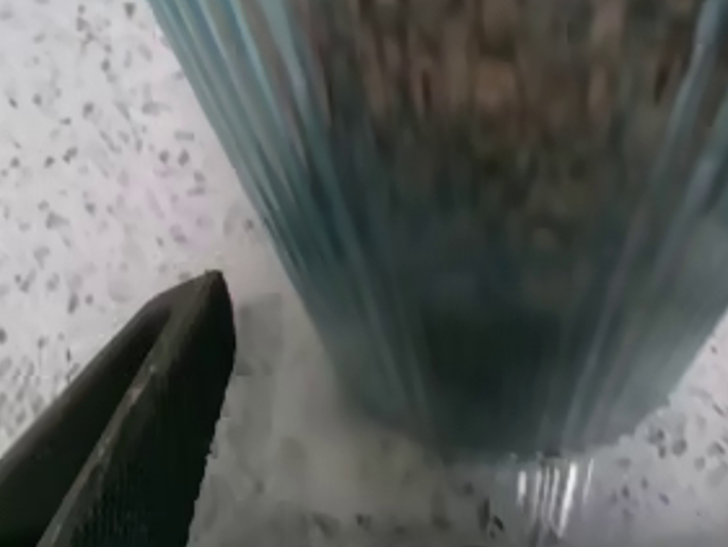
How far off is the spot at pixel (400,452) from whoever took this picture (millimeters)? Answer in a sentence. The camera is 140 mm from the spot at pixel (400,452).
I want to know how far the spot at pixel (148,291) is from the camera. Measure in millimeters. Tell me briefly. Estimated at 164 mm.
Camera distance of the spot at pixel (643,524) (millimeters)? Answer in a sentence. That's 129 mm.
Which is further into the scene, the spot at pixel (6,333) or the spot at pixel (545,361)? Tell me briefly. Looks like the spot at pixel (6,333).
